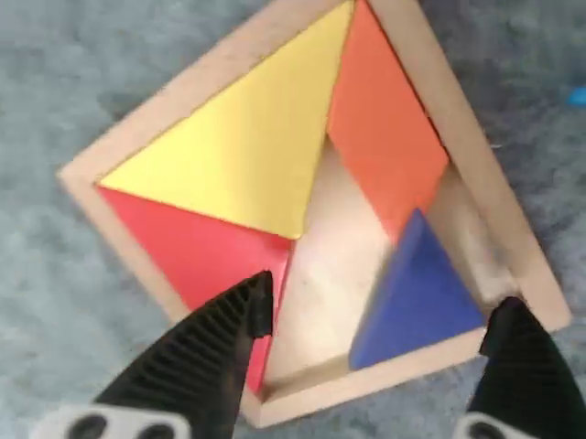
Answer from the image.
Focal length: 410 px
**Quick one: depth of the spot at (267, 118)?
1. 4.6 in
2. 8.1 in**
1

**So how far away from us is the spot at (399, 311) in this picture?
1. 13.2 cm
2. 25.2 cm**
1

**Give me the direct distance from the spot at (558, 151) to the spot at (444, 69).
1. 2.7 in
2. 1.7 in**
2

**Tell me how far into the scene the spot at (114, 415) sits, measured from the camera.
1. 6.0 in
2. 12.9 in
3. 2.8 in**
3

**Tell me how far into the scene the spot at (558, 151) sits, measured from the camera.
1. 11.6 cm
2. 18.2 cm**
1

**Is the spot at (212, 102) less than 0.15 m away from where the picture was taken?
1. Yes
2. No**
1

